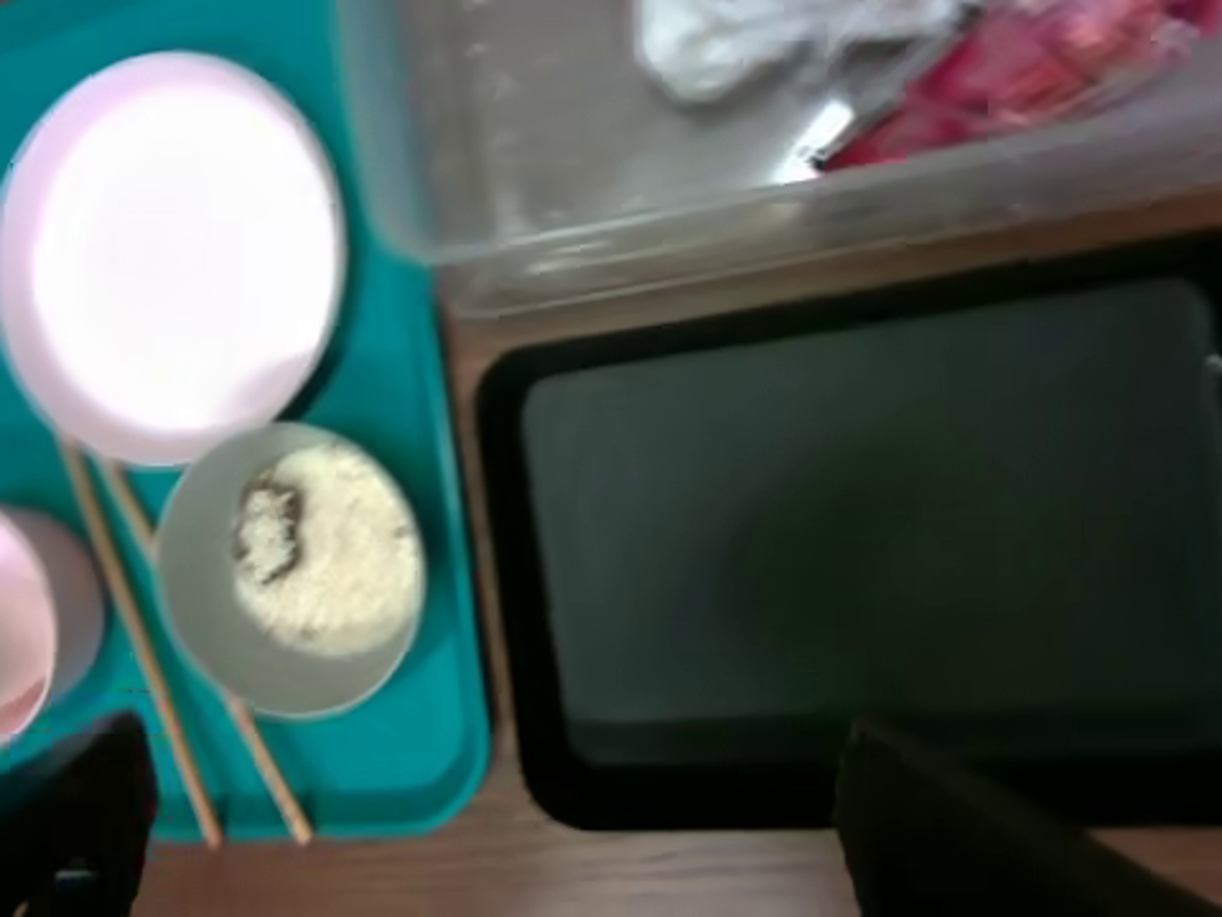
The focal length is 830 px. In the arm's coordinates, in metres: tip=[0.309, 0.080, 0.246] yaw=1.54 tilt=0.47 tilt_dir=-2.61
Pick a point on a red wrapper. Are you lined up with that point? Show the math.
Red wrapper: pixel (983, 92)
Where the gripper would land: (656, 520)
Error right in the picture ≈ 0.111 m
Error up in the picture ≈ 0.154 m
Picture right, in the arm's axes = (cos(yaw), sin(yaw)) = (cos(1.54), sin(1.54)) = (0.031, 1.000)
Picture up, in the arm's axes = (-sin(yaw), cos(yaw)) = (-1.000, 0.031)
Move = error right · picture right + error up · picture up = 0.111 · (0.031, 1.000) + 0.154 · (-1.000, 0.031) = (-0.151, 0.116) m
Target = tip + move = (0.309, 0.080) + (-0.151, 0.116) = (0.158, 0.196) m
Distance to move = √((-0.151)² + 0.116²) = 0.190 m
Lined up (within 0.02 m)? 0.190 ≥ 0.02, so no
